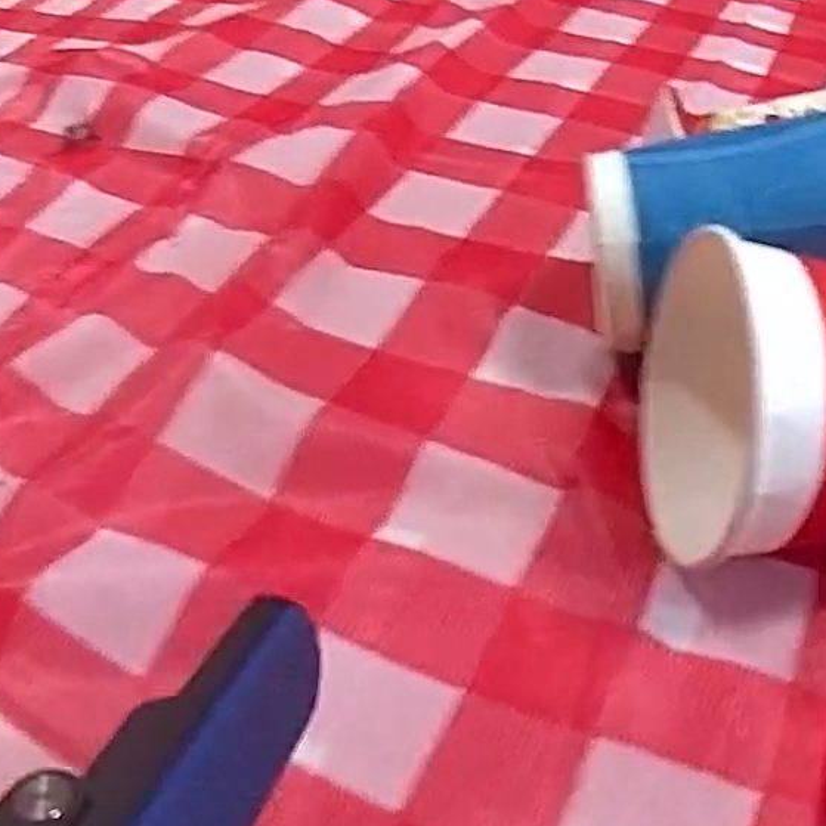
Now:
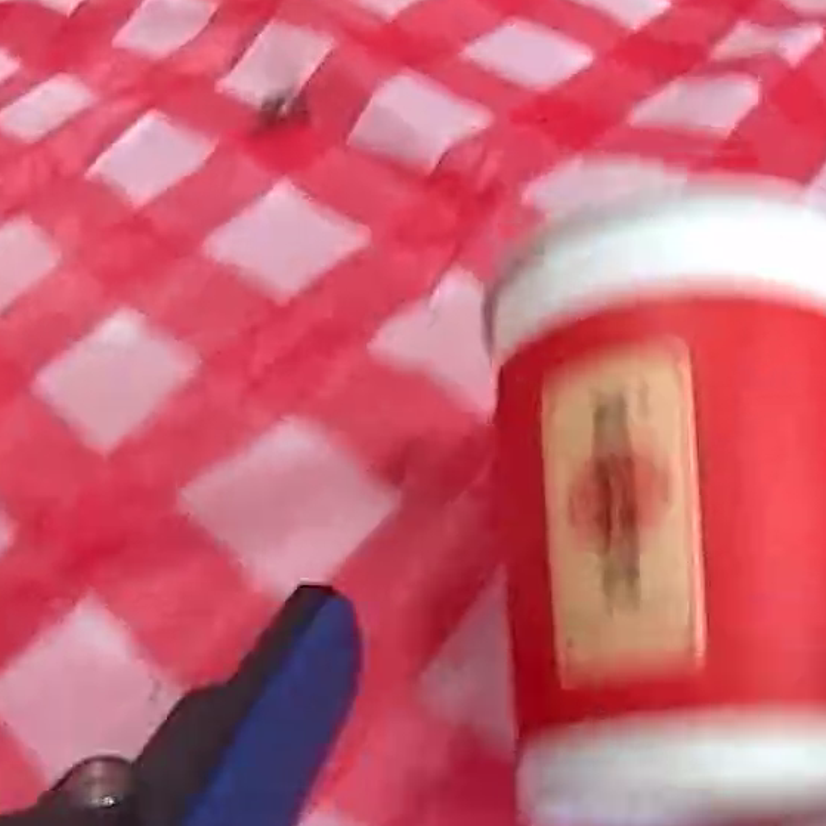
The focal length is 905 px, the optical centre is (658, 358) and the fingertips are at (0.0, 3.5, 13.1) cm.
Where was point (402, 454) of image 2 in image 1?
[158, 318]
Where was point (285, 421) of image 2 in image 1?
[86, 315]
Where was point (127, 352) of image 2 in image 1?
out of view
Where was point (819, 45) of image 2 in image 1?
[477, 31]
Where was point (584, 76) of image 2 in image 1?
[294, 80]
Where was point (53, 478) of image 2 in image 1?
out of view
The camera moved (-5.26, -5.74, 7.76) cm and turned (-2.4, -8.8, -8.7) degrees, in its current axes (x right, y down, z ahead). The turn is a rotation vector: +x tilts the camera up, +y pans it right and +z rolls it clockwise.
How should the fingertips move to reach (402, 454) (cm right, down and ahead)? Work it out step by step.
Match in image 1: (158, 318)
Lens distortion: too large to triangulate
Depth by eye ≈ 16.7 cm
Right of the camera ≈ -4.9 cm
Down from the camera ≈ 1.8 cm
Offset = (right, down, depth) − fingertips = (-4.9, 1.8, 16.7) − (0.0, 3.5, 13.1) = (-4.9, -1.7, 3.6) cm
Between the fingers? no
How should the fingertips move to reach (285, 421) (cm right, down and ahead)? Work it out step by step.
Match in image 1: (86, 315)
Lens distortion: too large to triangulate
Depth by eye ≈ 16.9 cm
Right of the camera ≈ -7.4 cm
Down from the camera ≈ 1.3 cm
Offset = (right, down, depth) − fingertips = (-7.4, 1.3, 16.9) − (0.0, 3.5, 13.1) = (-7.4, -2.2, 3.8) cm
Between the fingers? no
